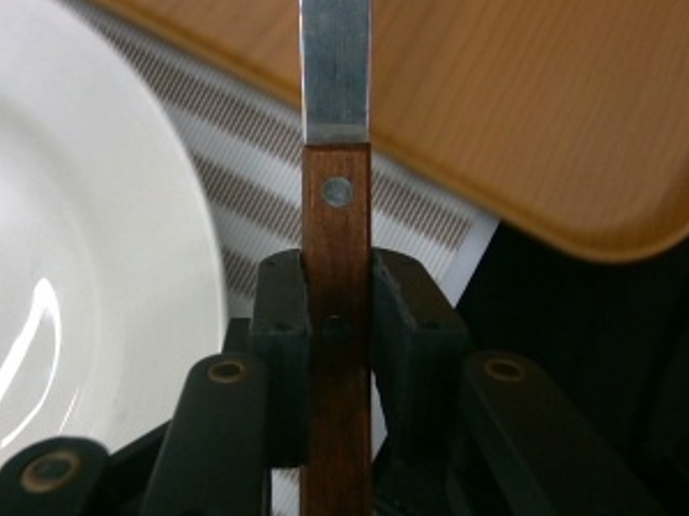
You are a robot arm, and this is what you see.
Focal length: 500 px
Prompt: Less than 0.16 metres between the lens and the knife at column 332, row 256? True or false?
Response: True

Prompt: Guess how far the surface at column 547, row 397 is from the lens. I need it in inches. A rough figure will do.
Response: 3 inches

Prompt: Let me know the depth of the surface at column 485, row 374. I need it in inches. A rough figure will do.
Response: 3 inches

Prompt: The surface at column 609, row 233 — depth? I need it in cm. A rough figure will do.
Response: 17 centimetres

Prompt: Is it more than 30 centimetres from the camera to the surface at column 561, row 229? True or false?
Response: False

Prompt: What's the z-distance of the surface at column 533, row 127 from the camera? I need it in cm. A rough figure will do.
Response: 17 centimetres

